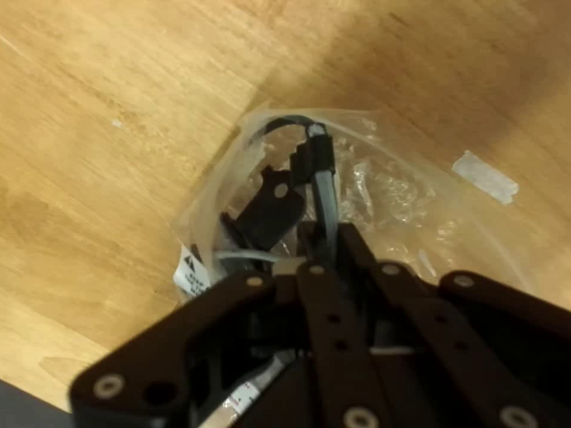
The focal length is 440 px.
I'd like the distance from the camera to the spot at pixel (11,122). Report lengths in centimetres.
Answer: 24.1 cm
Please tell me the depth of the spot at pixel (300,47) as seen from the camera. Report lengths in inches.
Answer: 9.0 in
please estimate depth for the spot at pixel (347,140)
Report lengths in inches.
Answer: 9.6 in
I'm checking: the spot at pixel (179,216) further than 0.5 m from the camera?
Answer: no
